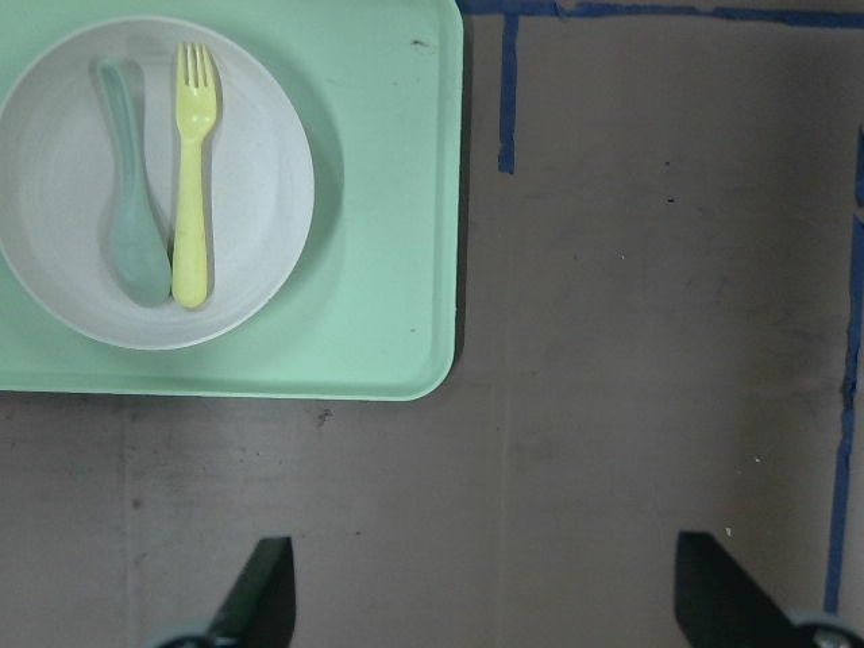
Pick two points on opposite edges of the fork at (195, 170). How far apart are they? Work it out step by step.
Real size ≈ 16.2 cm
Edges: (192, 307), (198, 44)
Size in pixels = √((198 − 192)² + (307 − 44)²) = 263 px
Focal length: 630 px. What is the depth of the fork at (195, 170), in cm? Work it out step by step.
Distance = focal length × real size ÷ size in pixels = 630 × 16.2 ÷ 263 = 38.8 cm
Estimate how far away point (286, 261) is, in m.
0.398
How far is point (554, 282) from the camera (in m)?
0.413
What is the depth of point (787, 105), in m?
0.406
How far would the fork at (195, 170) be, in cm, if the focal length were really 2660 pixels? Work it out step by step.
Distance = focal length × real size ÷ size in pixels = 2660 × 16.2 ÷ 263 = 163.8 cm
